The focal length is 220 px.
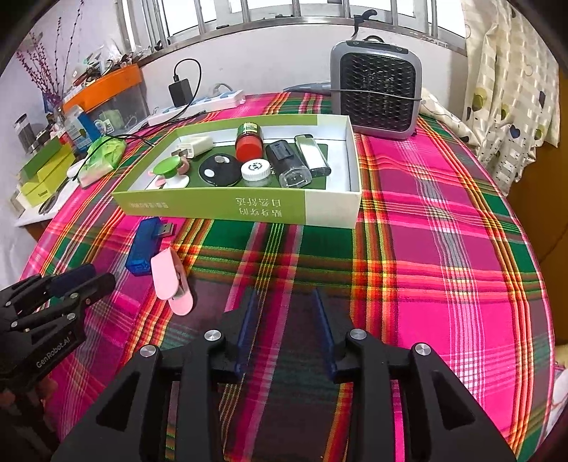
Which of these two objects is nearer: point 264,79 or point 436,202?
point 436,202

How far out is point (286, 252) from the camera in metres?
0.150

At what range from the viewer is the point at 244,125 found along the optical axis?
0.736ft

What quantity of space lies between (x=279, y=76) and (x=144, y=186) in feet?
1.685

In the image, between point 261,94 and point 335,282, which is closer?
point 335,282

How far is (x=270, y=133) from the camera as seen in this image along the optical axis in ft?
0.819

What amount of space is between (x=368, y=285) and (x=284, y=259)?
0.058 m

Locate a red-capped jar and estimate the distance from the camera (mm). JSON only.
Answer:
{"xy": [249, 144], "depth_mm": 201}

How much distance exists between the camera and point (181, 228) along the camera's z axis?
0.178m

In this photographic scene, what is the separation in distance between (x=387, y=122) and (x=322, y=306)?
24.4cm

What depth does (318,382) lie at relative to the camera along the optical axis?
9.6 cm

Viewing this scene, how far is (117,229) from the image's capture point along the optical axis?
19.0 cm

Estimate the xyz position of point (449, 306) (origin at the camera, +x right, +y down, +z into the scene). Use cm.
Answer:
(11.0, 4.5, 10.7)

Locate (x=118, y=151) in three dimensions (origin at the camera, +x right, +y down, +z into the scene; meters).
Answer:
(-0.325, -0.172, 0.314)

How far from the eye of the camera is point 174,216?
0.607 feet

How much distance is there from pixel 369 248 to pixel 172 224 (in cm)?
15.9

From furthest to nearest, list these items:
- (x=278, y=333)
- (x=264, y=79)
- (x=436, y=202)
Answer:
(x=264, y=79) > (x=436, y=202) > (x=278, y=333)

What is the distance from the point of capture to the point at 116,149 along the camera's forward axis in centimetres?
31.6

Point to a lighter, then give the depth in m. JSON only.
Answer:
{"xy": [312, 155], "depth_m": 0.205}

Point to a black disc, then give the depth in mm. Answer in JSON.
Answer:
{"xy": [219, 170], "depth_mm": 196}
